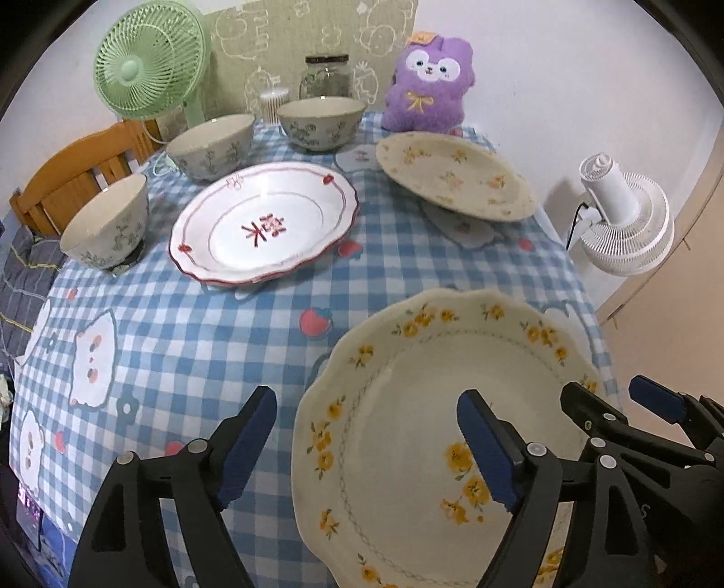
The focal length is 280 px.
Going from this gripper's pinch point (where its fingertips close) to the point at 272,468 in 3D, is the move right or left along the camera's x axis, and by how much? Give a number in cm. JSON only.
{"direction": "left", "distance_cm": 5.7}

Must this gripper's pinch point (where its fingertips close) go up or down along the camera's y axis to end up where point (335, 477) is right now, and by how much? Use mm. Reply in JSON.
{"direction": "down", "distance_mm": 51}

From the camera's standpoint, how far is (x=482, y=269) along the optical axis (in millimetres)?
237

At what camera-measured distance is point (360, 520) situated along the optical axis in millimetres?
121

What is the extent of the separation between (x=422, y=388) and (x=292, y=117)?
0.33m

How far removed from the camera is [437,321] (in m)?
0.18

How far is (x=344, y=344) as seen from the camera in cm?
15.2

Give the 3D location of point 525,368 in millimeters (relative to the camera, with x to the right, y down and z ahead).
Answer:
(114, 37, 173)

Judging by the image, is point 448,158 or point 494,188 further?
point 448,158

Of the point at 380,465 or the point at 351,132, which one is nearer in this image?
the point at 380,465

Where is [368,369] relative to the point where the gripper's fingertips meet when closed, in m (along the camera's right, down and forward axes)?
(0.002, -0.004, 0.030)

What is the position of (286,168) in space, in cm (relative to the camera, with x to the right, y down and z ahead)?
(-8.7, -16.3, 26.5)

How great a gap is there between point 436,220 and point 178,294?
0.26 meters

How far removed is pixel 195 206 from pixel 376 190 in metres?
0.20

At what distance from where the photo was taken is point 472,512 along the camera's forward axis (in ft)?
0.42

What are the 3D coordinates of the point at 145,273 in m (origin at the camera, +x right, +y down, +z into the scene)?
(-0.227, -0.044, 0.218)

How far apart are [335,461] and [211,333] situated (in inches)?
5.23

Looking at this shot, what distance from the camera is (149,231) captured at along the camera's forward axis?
0.830ft

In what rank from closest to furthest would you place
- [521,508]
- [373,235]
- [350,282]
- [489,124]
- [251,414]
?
[521,508]
[251,414]
[350,282]
[373,235]
[489,124]

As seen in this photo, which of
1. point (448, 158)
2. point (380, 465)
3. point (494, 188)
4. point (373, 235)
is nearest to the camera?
point (380, 465)

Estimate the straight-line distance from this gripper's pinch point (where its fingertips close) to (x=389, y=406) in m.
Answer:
0.04

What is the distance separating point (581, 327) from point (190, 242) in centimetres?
37.5

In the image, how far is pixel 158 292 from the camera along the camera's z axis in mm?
206

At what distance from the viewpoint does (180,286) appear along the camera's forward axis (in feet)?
0.69

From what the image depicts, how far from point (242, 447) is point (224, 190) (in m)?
0.27

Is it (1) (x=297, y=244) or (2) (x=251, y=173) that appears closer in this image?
(1) (x=297, y=244)

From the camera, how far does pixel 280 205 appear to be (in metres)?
0.26
